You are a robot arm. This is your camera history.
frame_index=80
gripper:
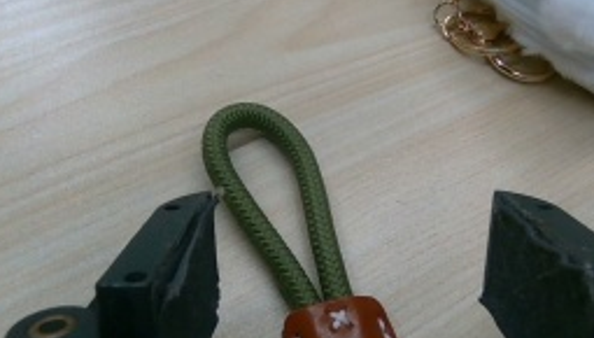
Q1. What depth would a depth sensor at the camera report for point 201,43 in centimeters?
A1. From where the picture was taken, point 201,43 is about 17.4 cm away.

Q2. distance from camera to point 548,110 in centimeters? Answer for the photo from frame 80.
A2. The distance from the camera to point 548,110 is 16.9 cm.

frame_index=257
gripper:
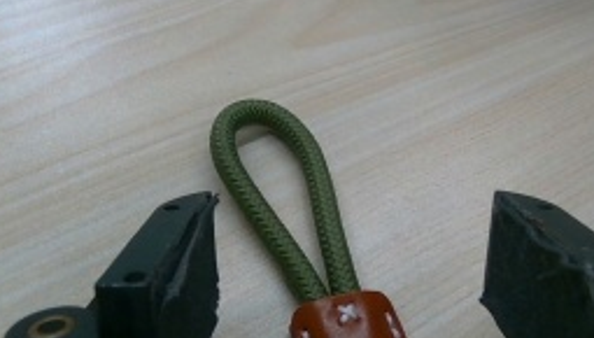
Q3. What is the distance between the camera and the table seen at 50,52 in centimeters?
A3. The range from the camera to the table seen at 50,52 is 16.6 cm.

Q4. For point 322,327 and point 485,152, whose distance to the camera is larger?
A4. Of point 322,327 and point 485,152, the more distant from the viewpoint is point 485,152.

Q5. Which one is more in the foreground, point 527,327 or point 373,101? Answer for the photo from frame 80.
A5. Comparing how far point 527,327 and point 373,101 are from the camera, the nearer is point 527,327.

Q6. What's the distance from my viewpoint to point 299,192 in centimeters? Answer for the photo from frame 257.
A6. The estimated depth of point 299,192 from the camera is 14.3 cm.

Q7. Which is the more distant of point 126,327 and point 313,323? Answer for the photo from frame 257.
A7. Of point 126,327 and point 313,323, the one with the larger depth is point 313,323.

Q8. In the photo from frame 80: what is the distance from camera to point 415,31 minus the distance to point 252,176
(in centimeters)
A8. The offset in depth of point 415,31 relative to point 252,176 is 4.1 cm.

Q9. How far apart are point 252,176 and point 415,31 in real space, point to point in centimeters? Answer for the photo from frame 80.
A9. In the real scene, point 252,176 and point 415,31 are separated by 8.7 cm, point to point.

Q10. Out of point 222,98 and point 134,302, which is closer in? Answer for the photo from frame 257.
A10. Looking at point 222,98 and point 134,302, what sits nearer the lens is point 134,302.

